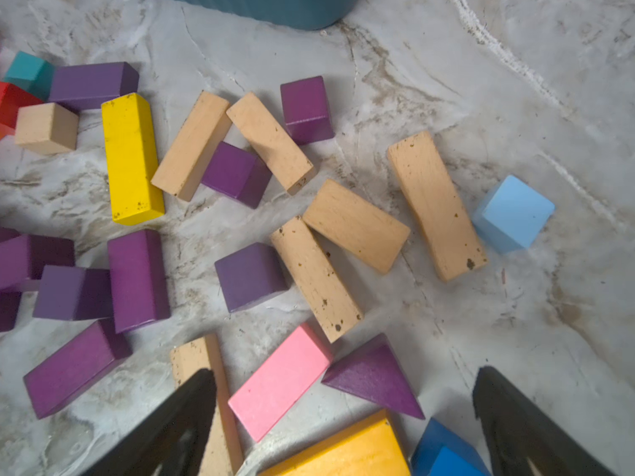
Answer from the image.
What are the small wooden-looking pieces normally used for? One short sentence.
They are normally used as toys for stacking and building.
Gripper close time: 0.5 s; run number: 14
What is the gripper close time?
0.5 s
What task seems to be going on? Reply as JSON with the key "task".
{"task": "picking up or sorting scattered toy blocks"}
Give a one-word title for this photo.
Blocks
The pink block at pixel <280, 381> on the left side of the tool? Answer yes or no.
yes
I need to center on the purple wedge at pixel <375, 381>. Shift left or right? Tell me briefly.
To reach the purple wedge at pixel <375, 381>, the hand has to go right.
